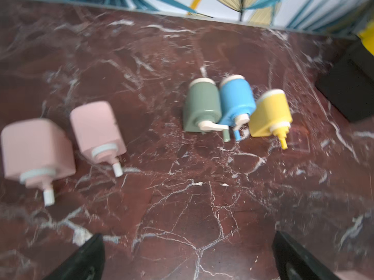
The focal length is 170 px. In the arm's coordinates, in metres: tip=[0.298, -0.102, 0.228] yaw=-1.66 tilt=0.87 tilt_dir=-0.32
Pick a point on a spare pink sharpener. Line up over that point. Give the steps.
Spare pink sharpener: pixel (36, 149)
Where the gripper would land: (157, 221)
Offset right in the image ≈ -0.159 m
Offset up in the image ≈ 0.082 m
Image right, in the arm's axes = (cos(yaw), sin(yaw)) = (cos(-1.66), sin(-1.66)) = (-0.089, -0.996)
Image up, in the arm's axes = (-sin(yaw), cos(yaw)) = (0.996, -0.089)
Move = offset right * image right + offset up * image up = -0.159 * (-0.089, -0.996) + 0.082 * (0.996, -0.089) = (0.096, 0.151) m
Target = tip + move = (0.298, -0.102) + (0.096, 0.151) = (0.394, 0.049) m
Length of the move = sqrt(0.096^2 + 0.151^2) = 0.179 m
Lined up before the move (within 0.02 m)? 0.179 >= 0.02, so no
